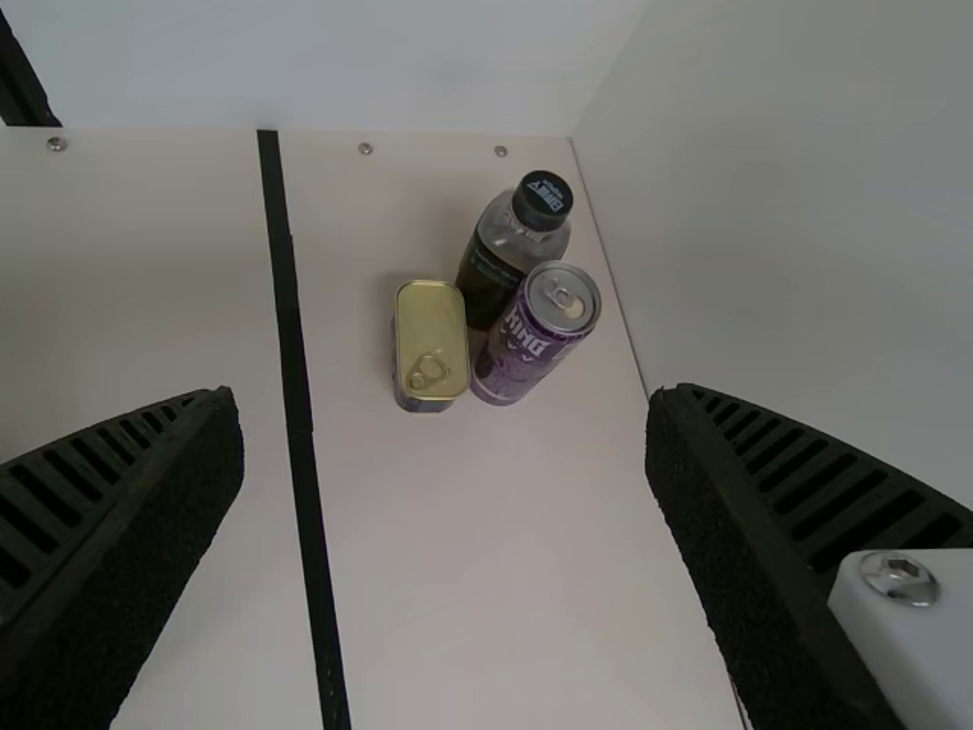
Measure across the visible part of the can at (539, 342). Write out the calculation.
Physical size: about 5.1 cm
Edge pixels: (507, 310), (558, 361)
Size in pixels = sqrt((558 - 507)^2 + (361 - 310)^2) = 72 px
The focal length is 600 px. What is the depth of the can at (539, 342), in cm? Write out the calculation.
Depth = focal length * physical size / size in pixels = 600 * 5.1 / 72 = 42.5 cm
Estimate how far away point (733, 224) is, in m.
0.44
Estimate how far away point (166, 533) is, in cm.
8.6
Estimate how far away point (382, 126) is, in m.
0.58
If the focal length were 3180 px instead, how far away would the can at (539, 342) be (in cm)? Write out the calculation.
Depth = focal length * physical size / size in pixels = 3180 * 5.1 / 72 = 225.2 cm
